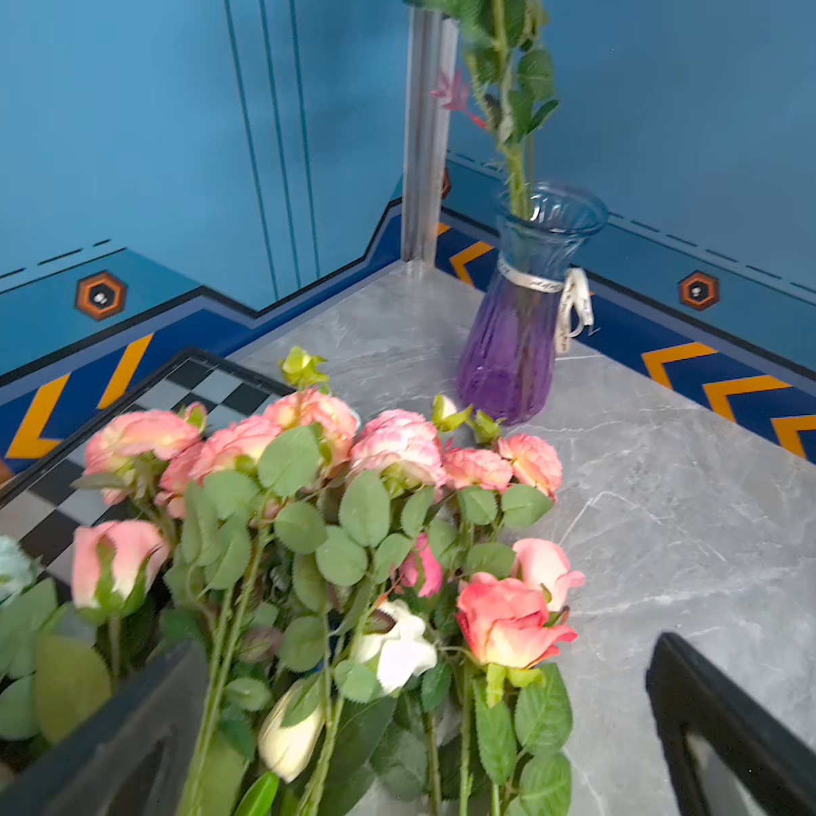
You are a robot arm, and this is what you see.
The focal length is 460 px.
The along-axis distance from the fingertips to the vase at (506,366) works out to 36.6 cm.
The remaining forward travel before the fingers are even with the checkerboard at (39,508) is 22.4 cm.
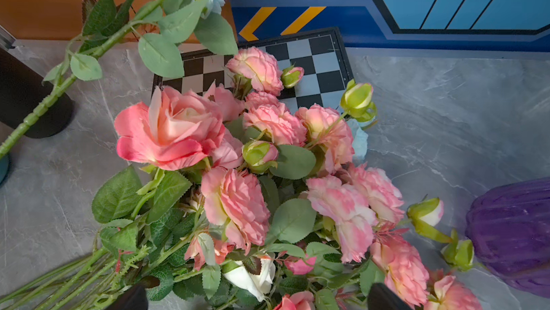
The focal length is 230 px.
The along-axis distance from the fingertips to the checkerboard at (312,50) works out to 33.9 cm.
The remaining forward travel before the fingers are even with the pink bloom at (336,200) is 9.5 cm.
